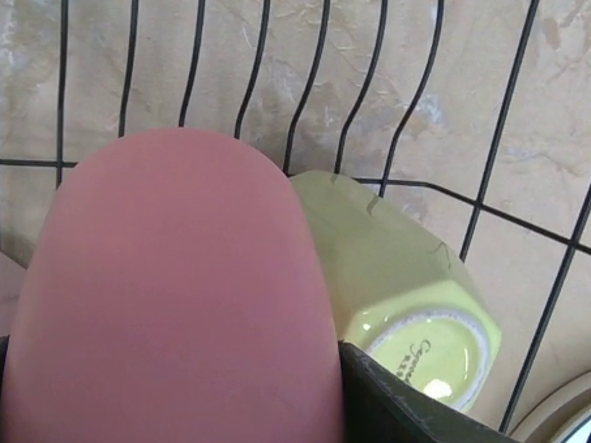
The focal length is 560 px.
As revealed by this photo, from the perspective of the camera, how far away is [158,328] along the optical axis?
0.324 ft

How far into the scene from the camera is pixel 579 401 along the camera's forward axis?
423 millimetres

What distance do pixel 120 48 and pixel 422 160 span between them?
0.571 feet

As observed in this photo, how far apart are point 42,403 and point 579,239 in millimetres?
381

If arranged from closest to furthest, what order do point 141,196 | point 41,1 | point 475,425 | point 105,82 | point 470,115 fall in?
point 475,425 → point 141,196 → point 41,1 → point 105,82 → point 470,115

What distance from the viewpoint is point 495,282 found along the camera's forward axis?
384 millimetres

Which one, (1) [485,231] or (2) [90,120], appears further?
(1) [485,231]

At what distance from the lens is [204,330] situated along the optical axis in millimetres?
101

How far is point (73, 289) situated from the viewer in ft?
0.342

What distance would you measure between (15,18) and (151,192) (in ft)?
0.510

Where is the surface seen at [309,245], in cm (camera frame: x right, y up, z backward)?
(0.3, -0.6, -13.9)

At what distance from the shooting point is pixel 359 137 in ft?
1.016

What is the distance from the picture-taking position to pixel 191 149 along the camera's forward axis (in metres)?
0.138

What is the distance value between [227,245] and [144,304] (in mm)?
23

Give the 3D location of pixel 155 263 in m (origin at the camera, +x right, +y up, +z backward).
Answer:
(-0.028, -0.008, -0.108)

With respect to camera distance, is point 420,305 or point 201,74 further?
point 201,74

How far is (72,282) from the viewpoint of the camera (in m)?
0.105

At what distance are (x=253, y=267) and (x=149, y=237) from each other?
0.022m

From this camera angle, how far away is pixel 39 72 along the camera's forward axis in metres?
0.235

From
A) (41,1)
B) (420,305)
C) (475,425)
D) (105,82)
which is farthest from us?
(105,82)

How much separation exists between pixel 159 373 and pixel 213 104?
19.7cm

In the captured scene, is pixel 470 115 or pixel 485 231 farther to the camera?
pixel 485 231

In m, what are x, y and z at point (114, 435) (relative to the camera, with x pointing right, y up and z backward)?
(-0.030, -0.035, -0.087)
